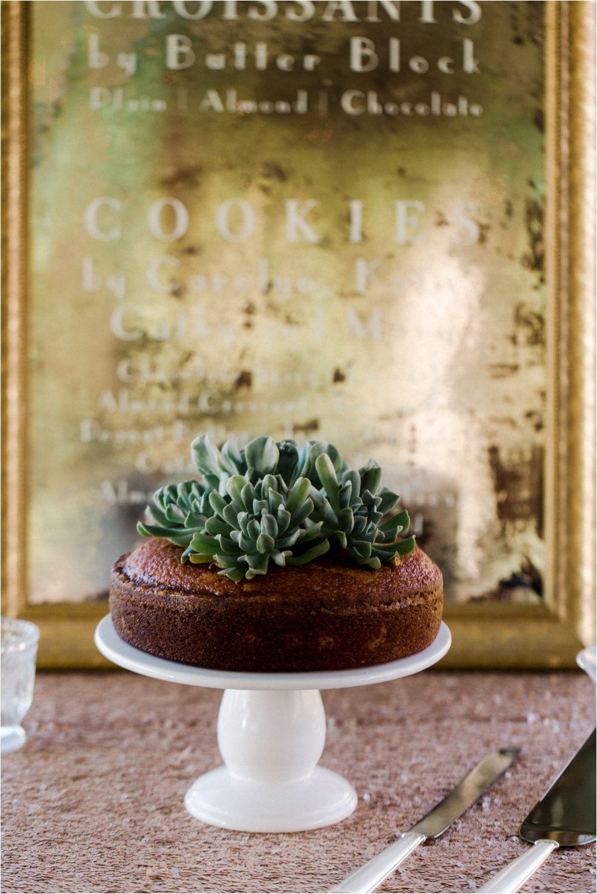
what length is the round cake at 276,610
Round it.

22 cm

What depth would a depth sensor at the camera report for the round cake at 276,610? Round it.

81 cm

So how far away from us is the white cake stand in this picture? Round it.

89 cm

